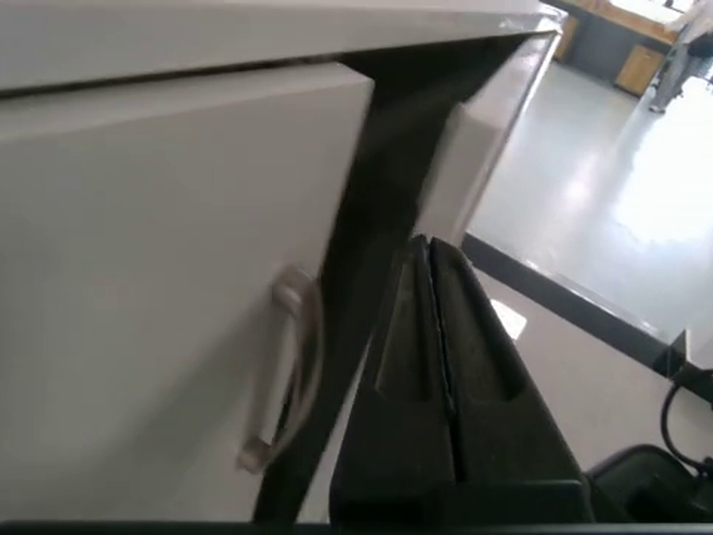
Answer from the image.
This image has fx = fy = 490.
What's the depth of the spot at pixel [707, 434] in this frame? Seen from the camera, the spot at pixel [707, 434] lies at a depth of 1307 millimeters.
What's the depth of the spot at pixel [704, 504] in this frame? Seen from the camera, the spot at pixel [704, 504] lies at a depth of 304 millimeters.
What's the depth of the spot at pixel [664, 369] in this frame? Seen from the camera, the spot at pixel [664, 369] lies at a depth of 1535 millimeters.
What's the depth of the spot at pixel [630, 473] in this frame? Seen from the camera, the spot at pixel [630, 473] lies at a depth of 370 millimeters.
